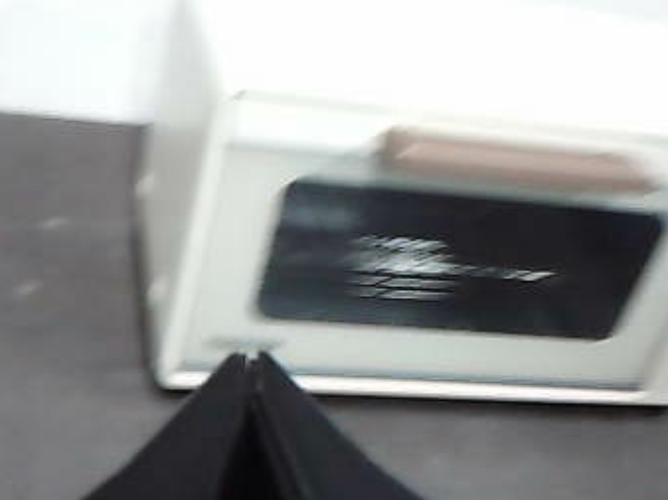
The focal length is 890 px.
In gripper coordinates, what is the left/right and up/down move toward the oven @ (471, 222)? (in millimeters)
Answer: 115 mm right, 103 mm down
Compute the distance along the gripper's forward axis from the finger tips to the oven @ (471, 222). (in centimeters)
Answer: 32.9 cm
